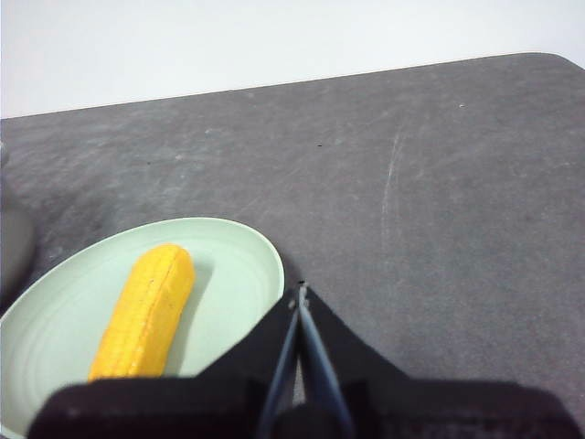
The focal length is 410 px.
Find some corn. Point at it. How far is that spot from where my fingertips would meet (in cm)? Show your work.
Where the fingertips would meet: at (299, 297), depth ~ 13.4 cm
Corn: at (139, 334), depth ~ 24.2 cm
Forward = object depth - fingertip depth = 24.2 - 13.4 = 10.8 cm
Right of the fingertips ~ -9.4 cm
Down from the fingertips ~ 4.2 cm
Total distance = sqrt(forward**2 + right**2 + down**2) = sqrt(10.8**2 + (-9.4)**2 + 4.2**2) = 14.9 cm
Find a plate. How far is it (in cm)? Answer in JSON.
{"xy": [53, 326], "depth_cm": 30.5}
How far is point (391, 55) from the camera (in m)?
0.719
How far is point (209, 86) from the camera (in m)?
0.773
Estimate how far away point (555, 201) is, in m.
0.349
